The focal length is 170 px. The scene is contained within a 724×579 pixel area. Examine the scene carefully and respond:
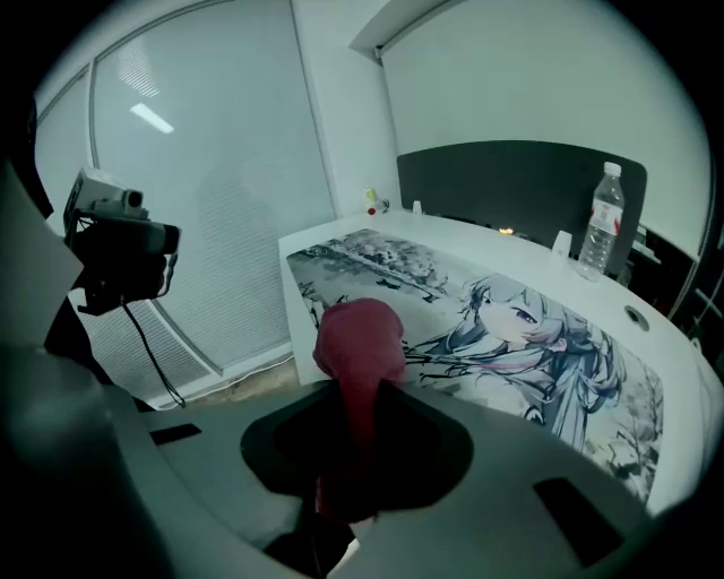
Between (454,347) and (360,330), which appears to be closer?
(360,330)

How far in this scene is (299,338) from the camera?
21.8cm

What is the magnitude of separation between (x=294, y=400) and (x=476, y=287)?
0.902ft

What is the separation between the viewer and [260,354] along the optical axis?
1.082 m

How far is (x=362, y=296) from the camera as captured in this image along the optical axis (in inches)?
10.57

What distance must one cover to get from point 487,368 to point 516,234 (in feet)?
1.493

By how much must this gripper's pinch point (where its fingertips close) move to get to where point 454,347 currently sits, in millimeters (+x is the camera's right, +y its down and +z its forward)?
(107, 7, 59)

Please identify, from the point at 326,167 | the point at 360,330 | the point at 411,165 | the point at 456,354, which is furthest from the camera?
the point at 326,167

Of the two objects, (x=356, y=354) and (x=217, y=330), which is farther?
(x=217, y=330)

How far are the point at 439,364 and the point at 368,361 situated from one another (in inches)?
3.73

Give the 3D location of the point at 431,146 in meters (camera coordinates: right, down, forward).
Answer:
(0.332, -0.686, 0.625)

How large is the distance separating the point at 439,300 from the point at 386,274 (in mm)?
114

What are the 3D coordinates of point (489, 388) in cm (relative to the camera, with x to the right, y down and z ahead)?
(11.6, 8.8, 12.1)

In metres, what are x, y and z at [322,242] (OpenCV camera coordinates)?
(-0.129, -0.168, 0.558)

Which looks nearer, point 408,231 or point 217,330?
point 408,231

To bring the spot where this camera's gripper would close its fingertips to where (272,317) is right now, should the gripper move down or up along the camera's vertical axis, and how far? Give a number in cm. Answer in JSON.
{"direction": "down", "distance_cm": 10.8}

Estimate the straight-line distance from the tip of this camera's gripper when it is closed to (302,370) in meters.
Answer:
0.098

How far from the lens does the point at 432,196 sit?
0.575 meters

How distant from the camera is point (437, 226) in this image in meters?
0.510

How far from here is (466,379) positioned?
0.135 meters

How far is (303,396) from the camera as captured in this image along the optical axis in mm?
74

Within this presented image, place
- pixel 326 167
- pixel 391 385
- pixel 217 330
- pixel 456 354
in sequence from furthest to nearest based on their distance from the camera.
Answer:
pixel 217 330
pixel 326 167
pixel 456 354
pixel 391 385

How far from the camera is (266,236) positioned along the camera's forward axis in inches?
31.46

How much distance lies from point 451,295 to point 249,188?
938mm

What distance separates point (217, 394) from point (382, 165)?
1862mm

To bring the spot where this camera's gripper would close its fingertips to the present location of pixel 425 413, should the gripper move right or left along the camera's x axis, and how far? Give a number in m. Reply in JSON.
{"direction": "right", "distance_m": 0.034}

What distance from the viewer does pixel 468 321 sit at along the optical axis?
189 mm
